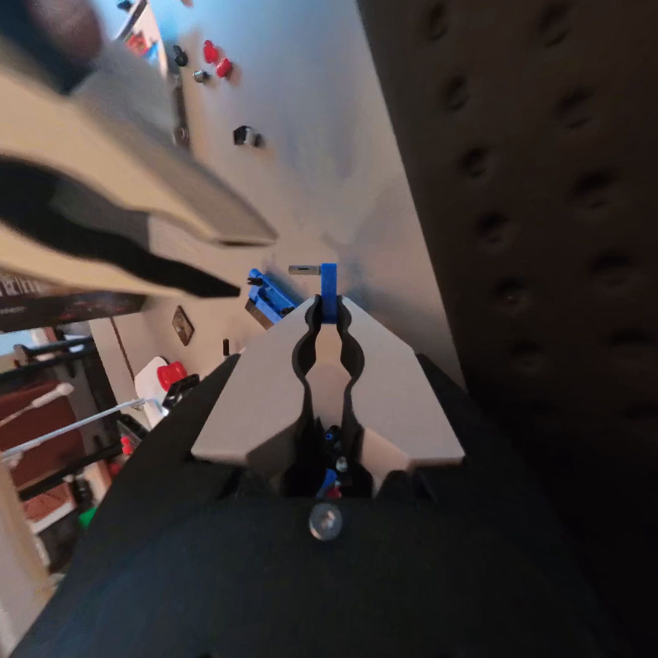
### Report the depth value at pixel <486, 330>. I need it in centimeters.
~10.0 cm

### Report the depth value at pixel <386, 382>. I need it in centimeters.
~8.3 cm

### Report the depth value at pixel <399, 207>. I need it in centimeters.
~12.7 cm

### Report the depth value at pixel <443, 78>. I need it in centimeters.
~8.8 cm

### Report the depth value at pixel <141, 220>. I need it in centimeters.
~12.2 cm

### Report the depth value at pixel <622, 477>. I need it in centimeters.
~8.6 cm

